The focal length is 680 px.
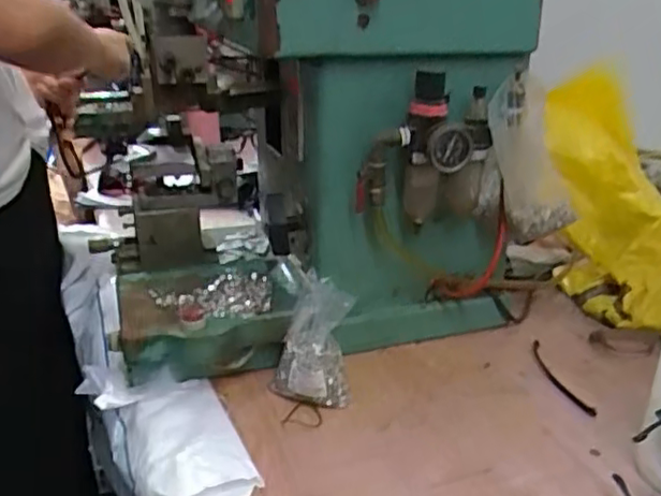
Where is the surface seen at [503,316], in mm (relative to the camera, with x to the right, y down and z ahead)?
(201, 79, 780)

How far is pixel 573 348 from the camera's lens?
741mm

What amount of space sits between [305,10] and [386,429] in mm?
399

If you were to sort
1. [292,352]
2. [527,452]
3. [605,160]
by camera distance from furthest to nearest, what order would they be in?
1. [605,160]
2. [292,352]
3. [527,452]

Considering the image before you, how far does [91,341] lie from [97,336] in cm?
1.4

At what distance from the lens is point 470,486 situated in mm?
536

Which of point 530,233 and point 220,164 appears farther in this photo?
point 220,164

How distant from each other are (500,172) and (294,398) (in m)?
0.303

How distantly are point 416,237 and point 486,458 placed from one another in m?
0.236

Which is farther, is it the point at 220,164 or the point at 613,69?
the point at 613,69

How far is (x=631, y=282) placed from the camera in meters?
0.796

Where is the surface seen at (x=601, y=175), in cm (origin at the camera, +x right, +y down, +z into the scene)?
(33.9, -9.1, 83.6)

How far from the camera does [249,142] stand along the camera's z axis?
63.22 inches

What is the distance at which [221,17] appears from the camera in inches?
26.56

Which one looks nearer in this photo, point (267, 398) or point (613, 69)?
point (267, 398)

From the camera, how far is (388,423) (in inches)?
23.84

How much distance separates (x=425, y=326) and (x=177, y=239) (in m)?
0.309

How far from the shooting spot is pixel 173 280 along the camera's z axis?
29.73 inches

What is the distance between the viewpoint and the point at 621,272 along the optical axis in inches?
31.92

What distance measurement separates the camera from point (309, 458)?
569 millimetres

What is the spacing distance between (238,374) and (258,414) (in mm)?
69

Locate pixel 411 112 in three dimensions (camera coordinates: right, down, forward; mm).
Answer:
(75, -126, 626)

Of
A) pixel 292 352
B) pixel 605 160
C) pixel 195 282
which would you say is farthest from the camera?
pixel 605 160
